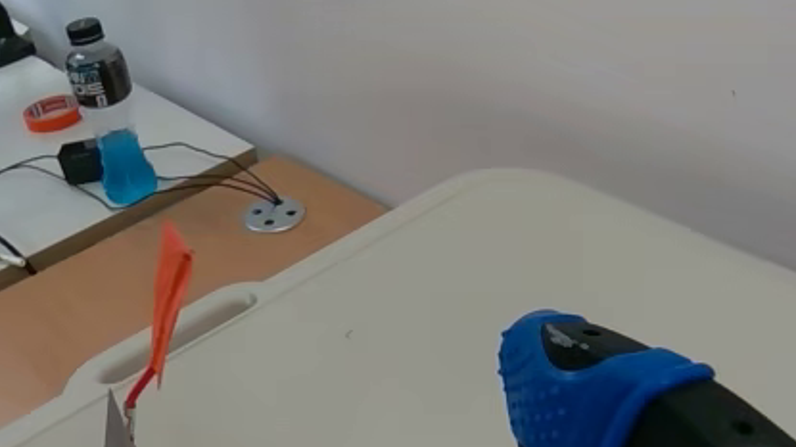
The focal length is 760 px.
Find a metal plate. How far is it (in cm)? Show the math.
Pixel: (265, 217)
Endpoints: (244, 214), (304, 214)
Size in the image = 304 - 244 = 60 px
Real size ~ 7.3 cm
Depth = focal length * real size / size in the image = 760 * 7.3 / 60 = 92.5 cm
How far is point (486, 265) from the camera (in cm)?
43.3
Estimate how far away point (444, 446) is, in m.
0.342
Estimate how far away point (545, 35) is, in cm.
60.5
